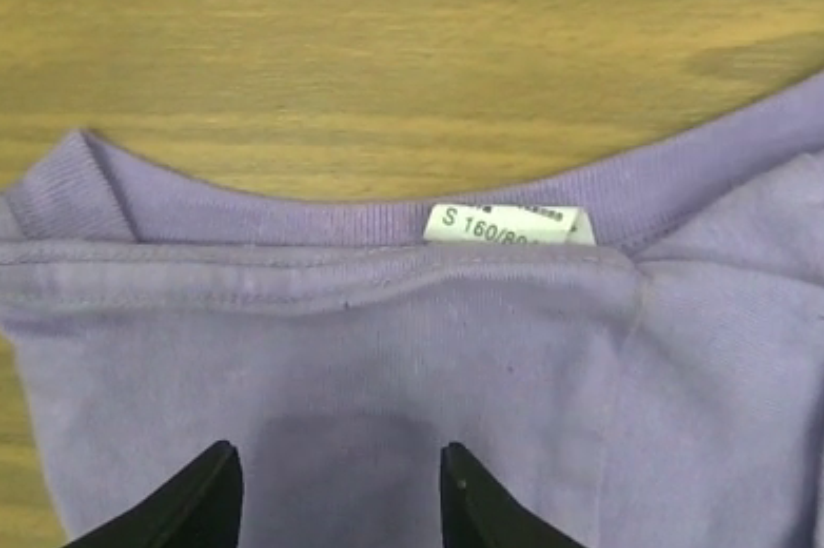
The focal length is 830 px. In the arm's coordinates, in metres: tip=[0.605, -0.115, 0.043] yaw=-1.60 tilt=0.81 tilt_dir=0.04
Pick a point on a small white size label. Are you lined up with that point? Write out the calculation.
Small white size label: at (456, 222)
Spot straight below the gripper: (346, 437)
Gap right in the picture ≈ 0.022 m
Gap up in the picture ≈ 0.042 m
Picture right, in the arm's axes = (cos(yaw), sin(yaw)) = (cos(-1.60), sin(-1.60)) = (-0.029, -1.000)
Picture up, in the arm's axes = (-sin(yaw), cos(yaw)) = (1.000, -0.029)
Move = gap right × picture right + gap up × picture up = 0.022 × (-0.029, -1.000) + 0.042 × (1.000, -0.029) = (0.041, -0.023) m
New position = tip + move = (0.605, -0.115) + (0.041, -0.023) = (0.646, -0.138) m
Distance to move = √(0.041² + (-0.023)²) = 0.047 m
Lined up (within 0.02 m)? 0.047 ≥ 0.02, so no
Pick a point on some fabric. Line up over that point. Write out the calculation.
Fabric: at (766, 395)
Spot straight below the gripper: (346, 437)
Gap right in the picture ≈ 0.079 m
Gap up in the picture ≈ 0.009 m
Picture right, in the arm's axes = (cos(yaw), sin(yaw)) = (cos(-1.60), sin(-1.60)) = (-0.029, -1.000)
Picture up, in the arm's axes = (-sin(yaw), cos(yaw)) = (1.000, -0.029)
Move = gap right × picture right + gap up × picture up = 0.079 × (-0.029, -1.000) + 0.009 × (1.000, -0.029) = (0.007, -0.079) m
New position = tip + move = (0.605, -0.115) + (0.007, -0.079) = (0.612, -0.194) m
Distance to move = √(0.007² + (-0.079)²) = 0.079 m
Already lined up (within 0.02 m)? 0.079 ≥ 0.02, so no
